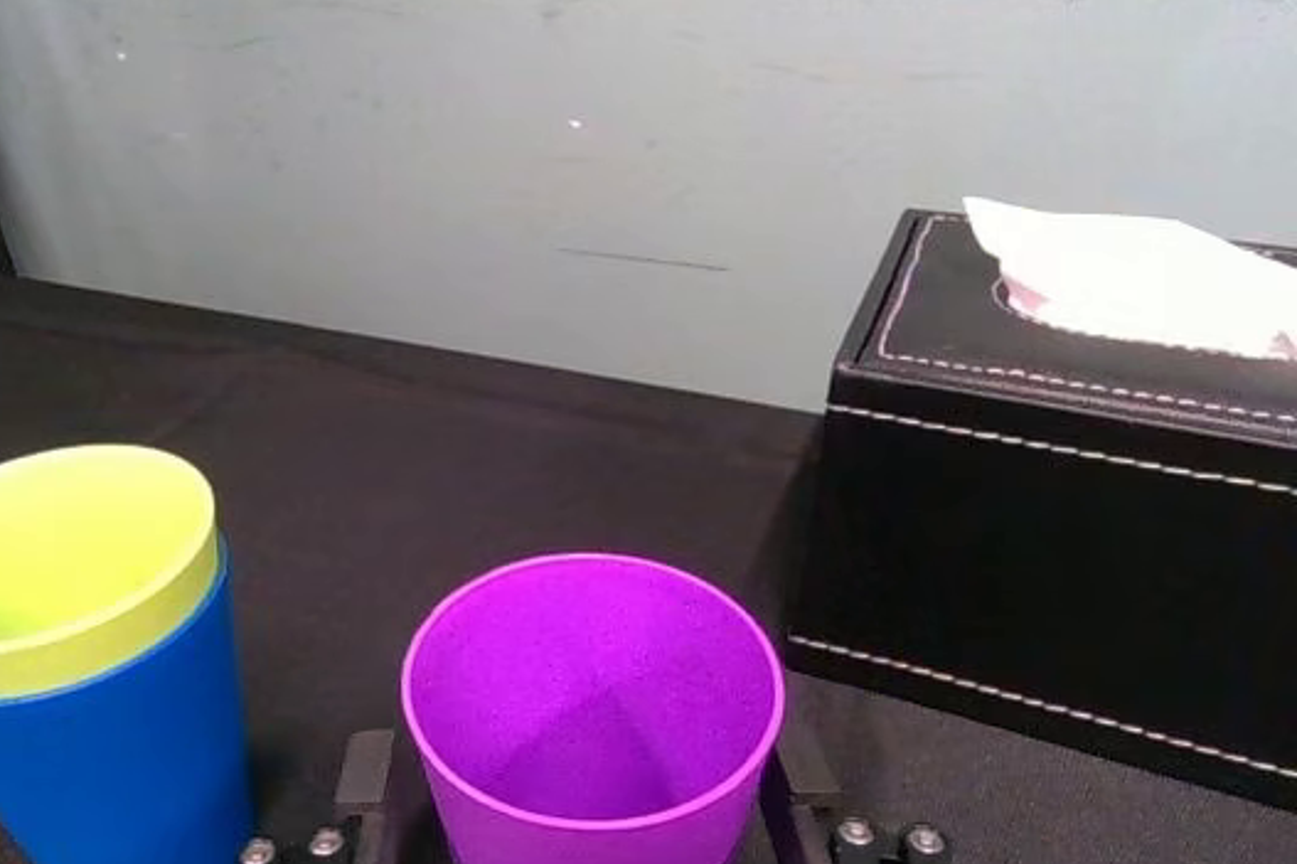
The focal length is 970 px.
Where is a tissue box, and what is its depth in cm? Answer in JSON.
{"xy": [1054, 523], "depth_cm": 21.8}
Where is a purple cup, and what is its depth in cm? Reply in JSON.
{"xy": [594, 695], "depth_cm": 19.2}
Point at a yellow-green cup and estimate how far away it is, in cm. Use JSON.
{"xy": [35, 572], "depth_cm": 20.8}
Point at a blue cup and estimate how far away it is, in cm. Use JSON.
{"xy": [111, 774], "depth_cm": 17.6}
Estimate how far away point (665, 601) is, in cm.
18.1
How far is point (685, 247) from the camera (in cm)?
65.2
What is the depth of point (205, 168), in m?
0.799
